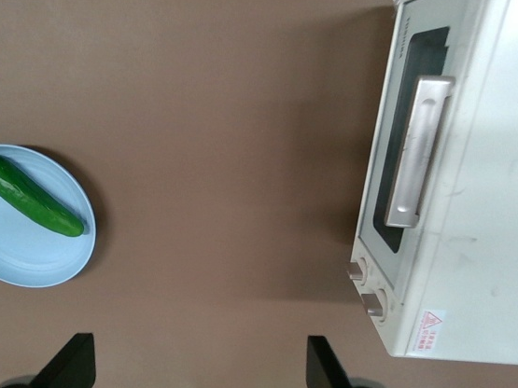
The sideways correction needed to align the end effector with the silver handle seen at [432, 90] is 174 mm right.
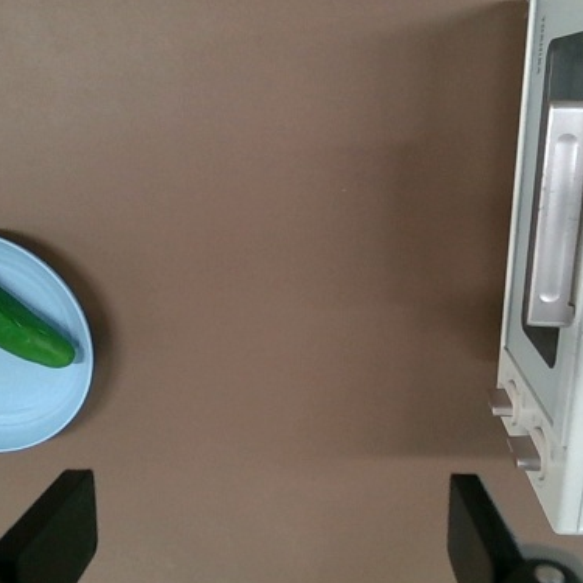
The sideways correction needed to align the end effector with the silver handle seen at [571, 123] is 148 mm right.
